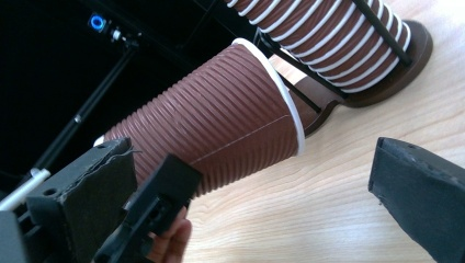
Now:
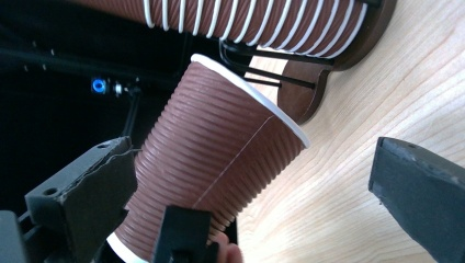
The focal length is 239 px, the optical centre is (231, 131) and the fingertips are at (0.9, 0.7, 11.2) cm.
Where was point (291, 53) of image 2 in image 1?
[315, 71]
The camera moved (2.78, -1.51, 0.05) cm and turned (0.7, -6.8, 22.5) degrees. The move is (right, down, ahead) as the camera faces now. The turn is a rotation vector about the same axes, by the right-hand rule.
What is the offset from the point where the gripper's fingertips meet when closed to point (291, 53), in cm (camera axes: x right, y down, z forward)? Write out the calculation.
In image 1: (315, 71)
Lens distortion: small
With the camera's turn undone = (315, 71) rotated by (-0.7, 6.8, -22.5) degrees = (317, 37)
Disparity in x = 317 − 291 = 26 px
Pixels from centre = 317 − 231 = 86 px
Depth = (focal length × move right − pixels from centre × move ahead) / disparity = (239 × 2.78 − 86 × 0.05) / 26 = (664.42 − 4.3) / 26 = 660.12 / 26 = 25.4 cm
Right of the camera = (x − centre x) × depth / focal length = (291 − 231) × 25.4 / 239 = 6.4 cm
Down from the camera = (y − centre y) × depth / focal length = (53 − 131) × 25.4 / 239 = -8.3 cm
From the fingertips = (right, down, depth) − fingertips = (6.4, -8.3, 25.4) − (0.9, 0.7, 11.2) = (5.5, -9.0, 14.2) cm
Would the fingertips close on that exact spot? no
